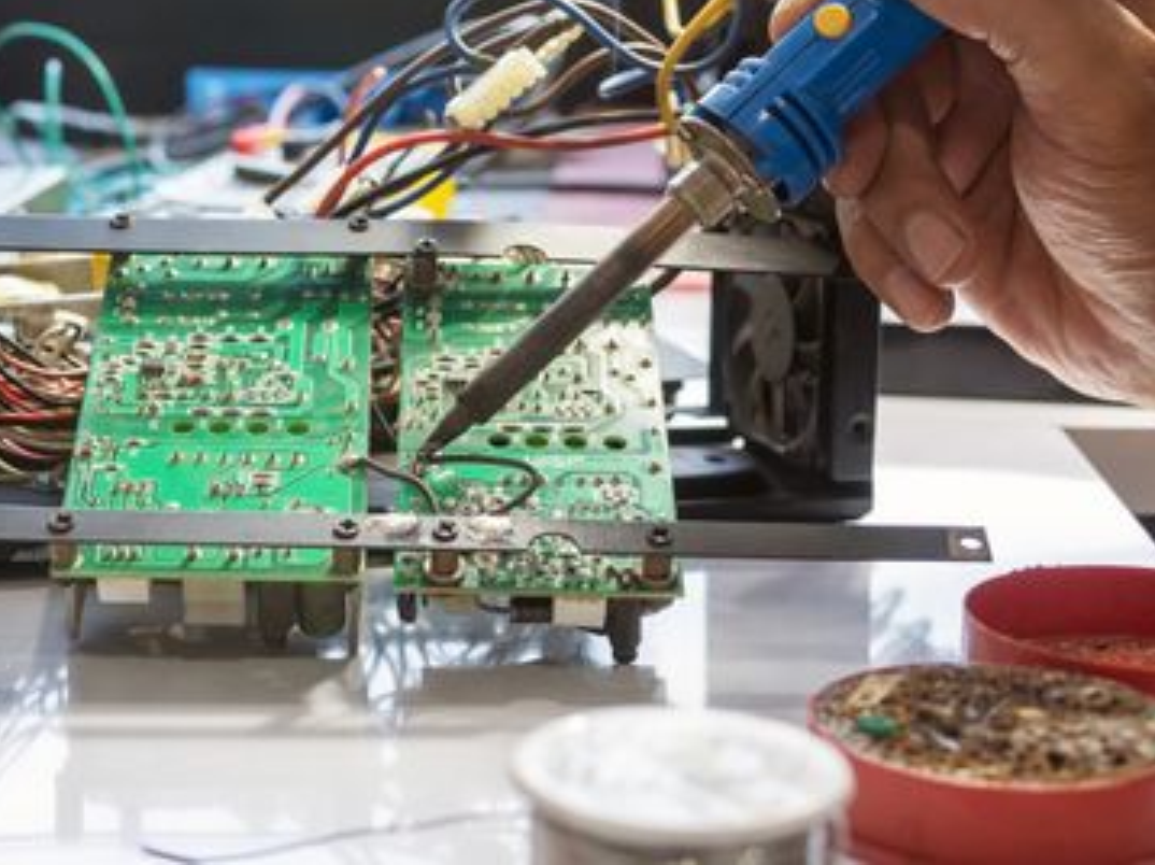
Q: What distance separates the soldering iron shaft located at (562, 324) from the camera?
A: About 82.9 centimetres
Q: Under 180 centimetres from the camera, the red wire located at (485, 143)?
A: Yep
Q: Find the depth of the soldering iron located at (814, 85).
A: About 82.6 centimetres
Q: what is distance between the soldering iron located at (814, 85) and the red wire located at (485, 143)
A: About 12.9 centimetres
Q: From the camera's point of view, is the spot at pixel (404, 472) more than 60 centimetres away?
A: Yep
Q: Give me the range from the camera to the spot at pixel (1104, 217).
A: About 87.8 centimetres
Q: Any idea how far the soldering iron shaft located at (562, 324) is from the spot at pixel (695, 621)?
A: About 8.0 centimetres
